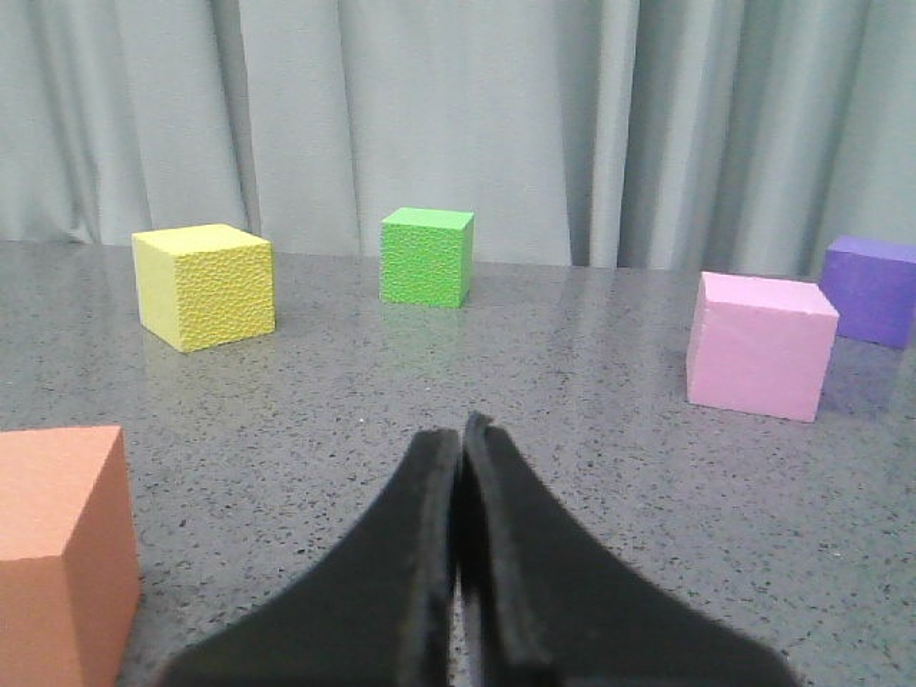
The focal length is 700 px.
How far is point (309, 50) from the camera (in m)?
0.58
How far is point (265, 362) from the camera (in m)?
0.41
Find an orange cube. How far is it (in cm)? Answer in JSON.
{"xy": [67, 543], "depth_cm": 16.0}
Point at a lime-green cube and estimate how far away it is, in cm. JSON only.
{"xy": [427, 244], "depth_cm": 50.2}
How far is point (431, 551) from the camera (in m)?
0.08
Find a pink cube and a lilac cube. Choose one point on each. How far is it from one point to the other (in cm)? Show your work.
Pink cube: pixel (762, 335), depth ≈ 36.0 cm
Lilac cube: pixel (869, 275), depth ≈ 47.9 cm
Offset in the image plane ≈ 12.8 cm
Depth offset = 47.9 − 36.0 = 11.9 cm
Distance = √(offset in the image plane² + depth offset²) = √(12.8² + 11.9²) = 17.5 cm
